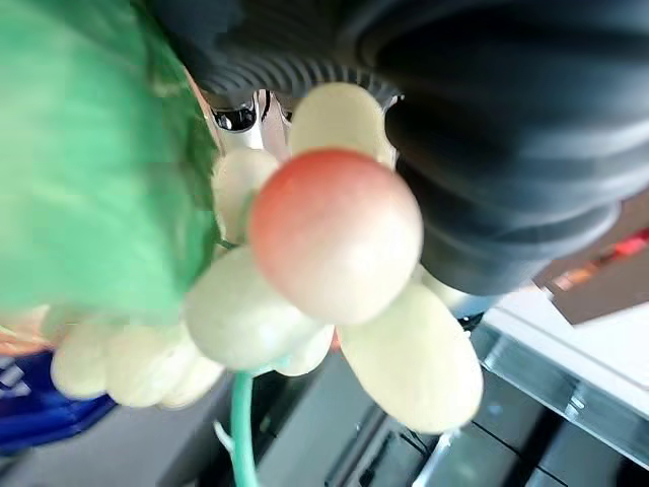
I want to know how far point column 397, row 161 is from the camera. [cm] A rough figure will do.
7
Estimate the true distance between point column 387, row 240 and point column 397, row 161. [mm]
24
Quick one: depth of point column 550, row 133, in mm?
43
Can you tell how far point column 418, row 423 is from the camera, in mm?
71
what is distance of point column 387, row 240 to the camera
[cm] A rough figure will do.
5
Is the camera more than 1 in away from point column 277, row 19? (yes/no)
Yes
